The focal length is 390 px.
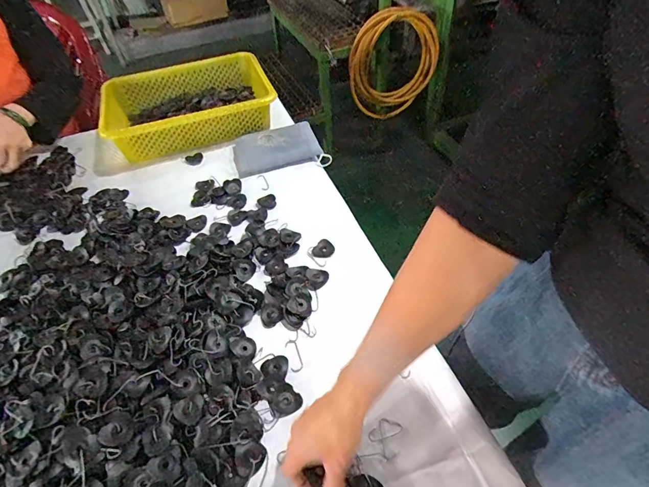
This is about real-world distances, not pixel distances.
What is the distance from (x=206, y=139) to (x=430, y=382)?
0.653 m

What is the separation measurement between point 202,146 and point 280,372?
0.544m

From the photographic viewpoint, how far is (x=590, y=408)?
0.339 metres

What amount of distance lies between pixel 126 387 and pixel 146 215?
323mm

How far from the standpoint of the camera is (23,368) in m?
0.482

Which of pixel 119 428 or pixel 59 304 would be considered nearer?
pixel 119 428

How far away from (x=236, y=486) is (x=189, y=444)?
68 millimetres

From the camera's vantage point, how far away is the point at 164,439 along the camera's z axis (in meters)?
0.433

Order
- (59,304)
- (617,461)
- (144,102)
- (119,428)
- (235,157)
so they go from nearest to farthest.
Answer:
(617,461)
(119,428)
(59,304)
(235,157)
(144,102)

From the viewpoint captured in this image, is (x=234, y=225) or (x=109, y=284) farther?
(x=234, y=225)

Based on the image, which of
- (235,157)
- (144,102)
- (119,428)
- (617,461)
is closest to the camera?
(617,461)

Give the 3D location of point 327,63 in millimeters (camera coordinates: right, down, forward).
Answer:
(11, -687, 1488)

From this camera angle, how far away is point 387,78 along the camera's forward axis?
155.5 cm

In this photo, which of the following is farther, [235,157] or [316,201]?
[235,157]

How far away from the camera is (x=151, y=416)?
0.452 meters

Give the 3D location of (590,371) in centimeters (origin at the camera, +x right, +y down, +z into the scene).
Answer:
(22.2, 10.6, 32.4)

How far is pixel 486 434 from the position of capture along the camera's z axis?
44.4 cm

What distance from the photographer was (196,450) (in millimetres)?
427

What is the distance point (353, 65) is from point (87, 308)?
1.266 metres

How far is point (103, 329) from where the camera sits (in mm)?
527

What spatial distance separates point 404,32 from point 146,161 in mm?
1138

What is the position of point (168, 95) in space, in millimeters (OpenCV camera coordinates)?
(-383, -362, 955)

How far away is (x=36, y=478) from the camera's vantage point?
0.403 metres
